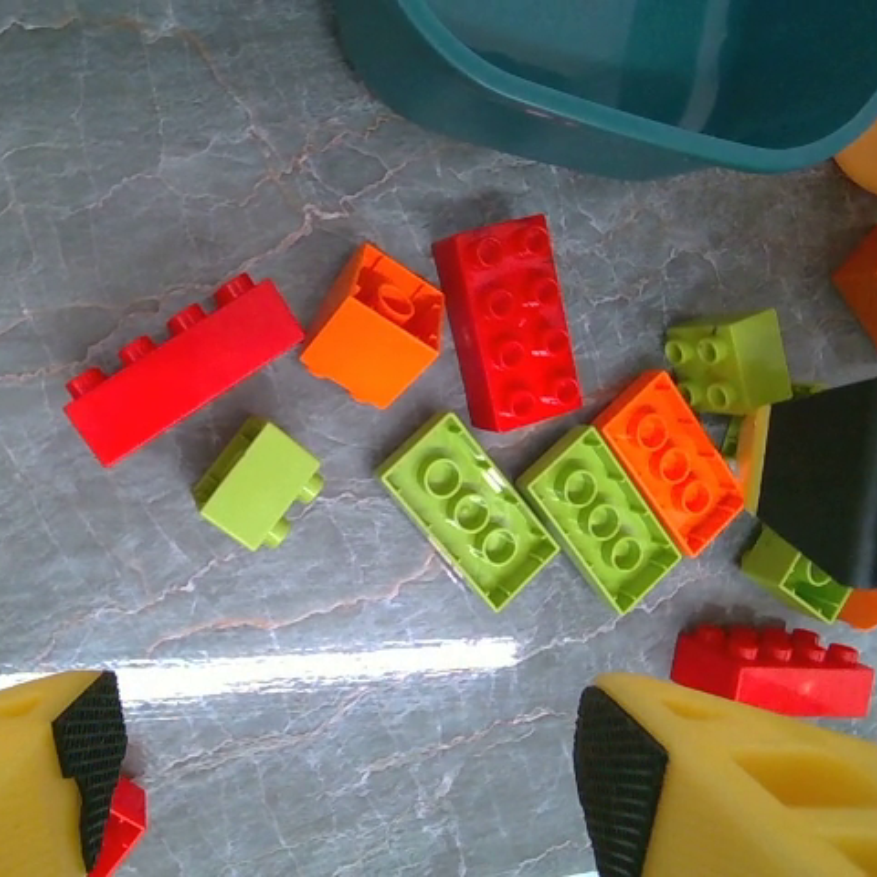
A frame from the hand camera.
<question>Is pulling the orange brick near x=651, y=428 to the right in the photo a way to move it away from the big green brick near x=441, y=475?
1) no
2) yes</question>
<answer>2</answer>
<question>For someone facing the lens head-on, which arm, right or left, could reach the teal container near x=631, y=90 without crossing their body?
1) right
2) left</question>
<answer>2</answer>
<question>If the image were mirrored left to right before planning, on which side, left or right, would the teal container near x=631, y=90 appear?
1) left
2) right</question>
<answer>1</answer>
